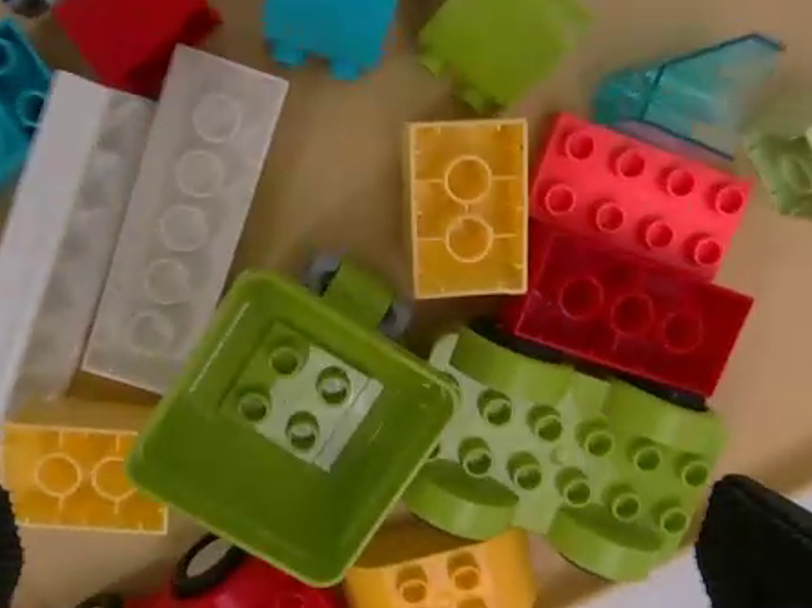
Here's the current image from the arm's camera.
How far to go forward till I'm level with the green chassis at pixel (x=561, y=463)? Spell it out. nine centimetres
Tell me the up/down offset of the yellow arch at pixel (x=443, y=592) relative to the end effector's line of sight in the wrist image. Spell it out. down: twelve centimetres
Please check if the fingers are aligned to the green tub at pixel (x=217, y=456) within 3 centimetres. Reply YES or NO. NO
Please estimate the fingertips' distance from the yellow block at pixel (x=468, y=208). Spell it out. twelve centimetres
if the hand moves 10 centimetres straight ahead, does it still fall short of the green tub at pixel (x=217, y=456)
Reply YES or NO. NO
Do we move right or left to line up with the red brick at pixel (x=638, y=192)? right
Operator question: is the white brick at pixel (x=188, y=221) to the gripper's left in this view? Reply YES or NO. YES
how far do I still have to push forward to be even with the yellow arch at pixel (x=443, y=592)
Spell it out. eight centimetres
